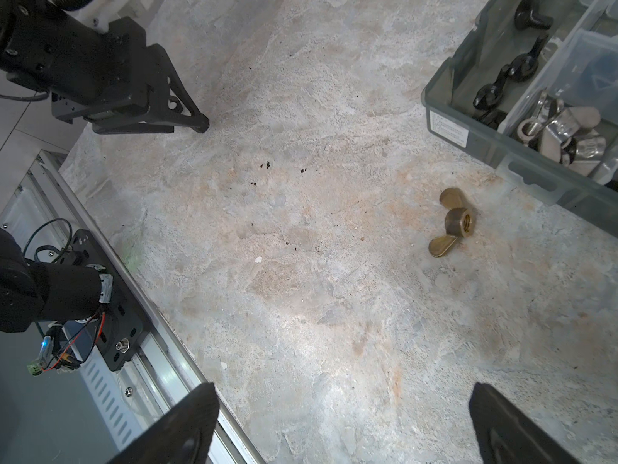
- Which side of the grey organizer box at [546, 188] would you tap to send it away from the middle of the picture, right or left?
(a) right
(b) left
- b
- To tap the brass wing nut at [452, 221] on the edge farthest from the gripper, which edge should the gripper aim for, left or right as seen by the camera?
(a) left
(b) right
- b
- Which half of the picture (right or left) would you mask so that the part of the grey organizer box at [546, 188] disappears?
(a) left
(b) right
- b
